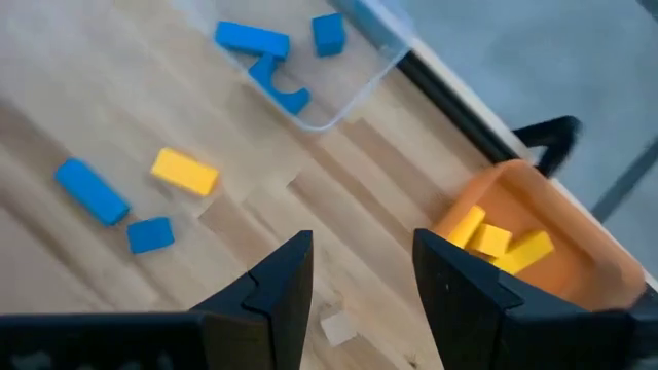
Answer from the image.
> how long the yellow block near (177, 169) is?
0.064 m
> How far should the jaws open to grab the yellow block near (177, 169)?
0.031 m
